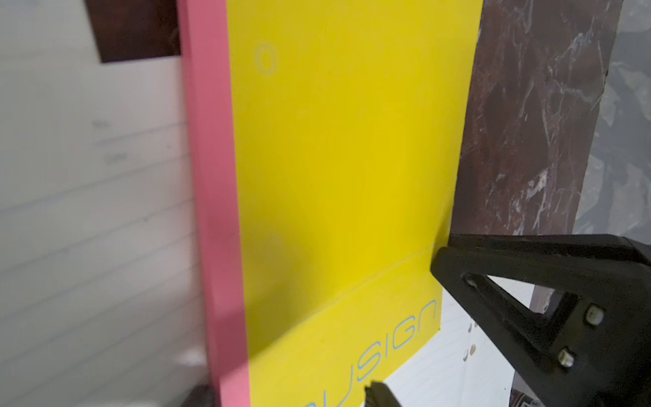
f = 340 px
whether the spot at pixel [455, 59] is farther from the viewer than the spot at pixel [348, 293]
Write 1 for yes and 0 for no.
1
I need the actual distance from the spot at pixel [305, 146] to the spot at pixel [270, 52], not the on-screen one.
Straight line: 26 mm.
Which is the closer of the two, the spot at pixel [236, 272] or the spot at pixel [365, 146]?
That would be the spot at pixel [236, 272].
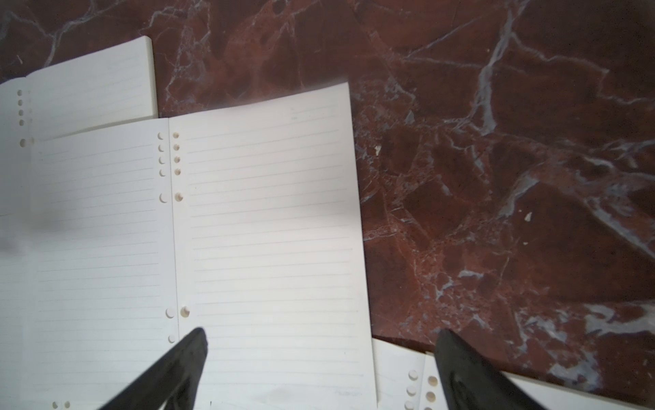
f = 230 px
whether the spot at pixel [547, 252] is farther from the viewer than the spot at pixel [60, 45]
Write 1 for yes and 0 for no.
0
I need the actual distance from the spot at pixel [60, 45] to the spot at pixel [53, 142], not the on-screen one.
Straight line: 92 mm.
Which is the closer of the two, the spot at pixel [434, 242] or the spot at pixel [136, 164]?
That would be the spot at pixel [434, 242].
